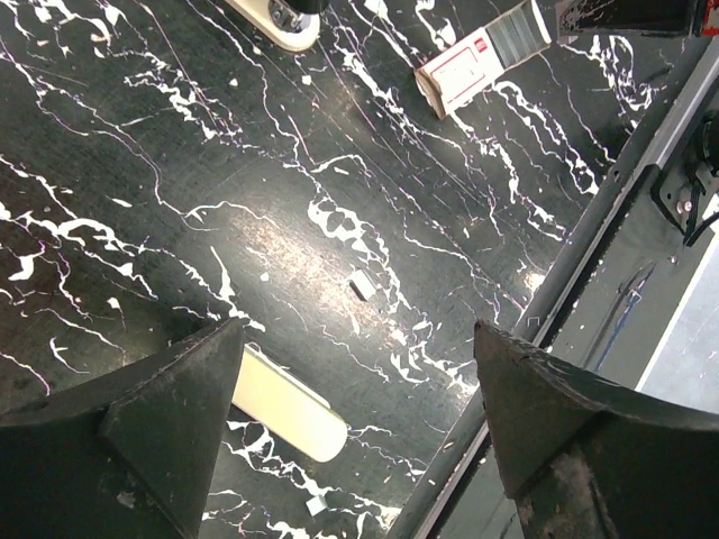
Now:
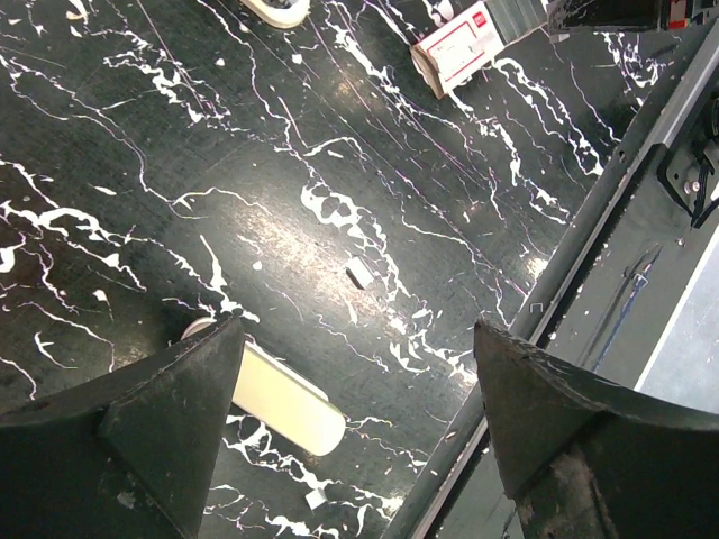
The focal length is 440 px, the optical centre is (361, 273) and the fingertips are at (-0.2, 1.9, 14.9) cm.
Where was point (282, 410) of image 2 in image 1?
[285, 416]
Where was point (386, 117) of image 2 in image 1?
[391, 136]
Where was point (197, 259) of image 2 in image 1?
[207, 270]
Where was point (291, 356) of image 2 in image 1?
[295, 365]
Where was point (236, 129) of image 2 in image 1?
[247, 146]
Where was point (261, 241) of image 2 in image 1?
[268, 254]
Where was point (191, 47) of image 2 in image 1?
[207, 68]
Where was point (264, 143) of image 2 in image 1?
[274, 159]
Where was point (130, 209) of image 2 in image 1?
[145, 221]
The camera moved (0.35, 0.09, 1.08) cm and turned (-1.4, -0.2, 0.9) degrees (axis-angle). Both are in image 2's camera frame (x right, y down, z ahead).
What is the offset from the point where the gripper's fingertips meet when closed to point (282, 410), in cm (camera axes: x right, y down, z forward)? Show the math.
In image 1: (285, 416)
Lens distortion: small
With the camera's turn undone = (285, 416) rotated by (1.4, 0.2, -0.9) degrees = (289, 405)
Parallax in x = 289 - 282 = 7 px, too small to triangulate
Estimated depth ~ 24.1 cm
Right of the camera = (x - centre x) * depth / focal length = (282 - 361) * 24.1 / 440 = -4.3 cm
Down from the camera = (y - centre y) * depth / focal length = (410 - 273) * 24.1 / 440 = 7.5 cm
From the fingertips = (right, down, depth) - fingertips = (-4.3, 7.5, 24.1) - (-0.2, 1.9, 14.9) = (-4.1, 5.6, 9.2) cm
Would closing now pinch that exact spot? no
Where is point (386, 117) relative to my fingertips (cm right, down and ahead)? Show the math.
In image 1: (391, 136)
Lens distortion: small
With the camera's turn undone = (391, 136) rotated by (1.4, 0.2, -0.9) degrees = (391, 124)
Parallax in y = 124 - 117 = 7 px, too small to triangulate
Estimated depth ~ 30.9 cm
Right of the camera ~ 1.8 cm
Down from the camera ~ -11.1 cm
From the fingertips = (right, down, depth) - fingertips = (1.8, -11.1, 30.9) - (-0.2, 1.9, 14.9) = (2.0, -13.0, 16.0) cm
Would closing now pinch that exact spot? no
